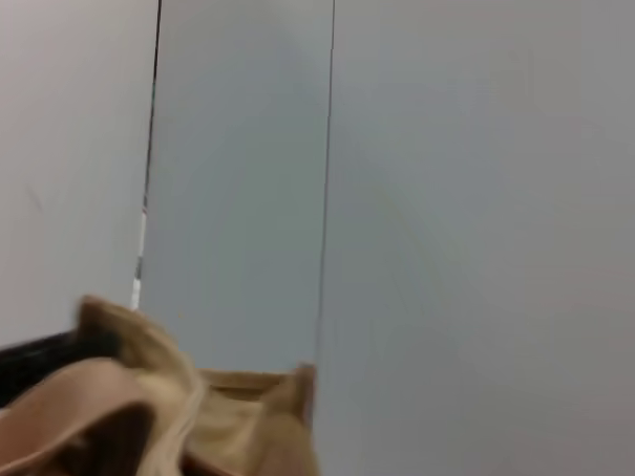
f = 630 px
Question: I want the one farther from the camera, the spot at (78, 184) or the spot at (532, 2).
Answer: The spot at (78, 184)

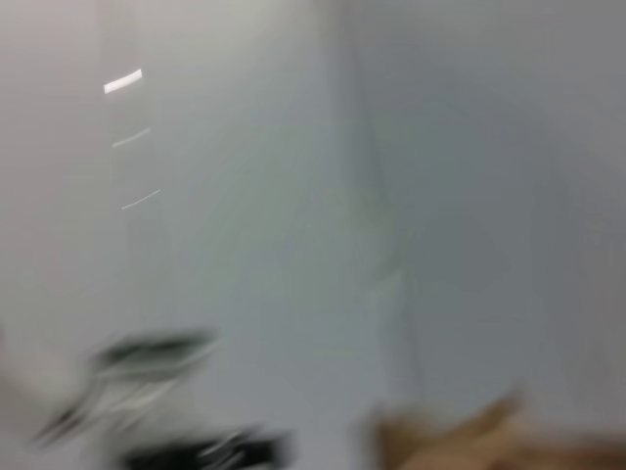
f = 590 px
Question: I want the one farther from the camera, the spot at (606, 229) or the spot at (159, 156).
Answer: The spot at (159, 156)

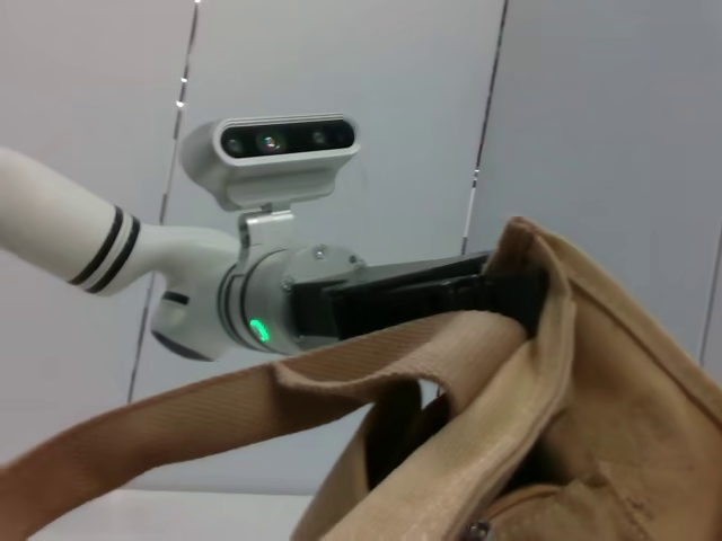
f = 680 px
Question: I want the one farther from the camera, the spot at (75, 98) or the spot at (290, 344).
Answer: The spot at (75, 98)

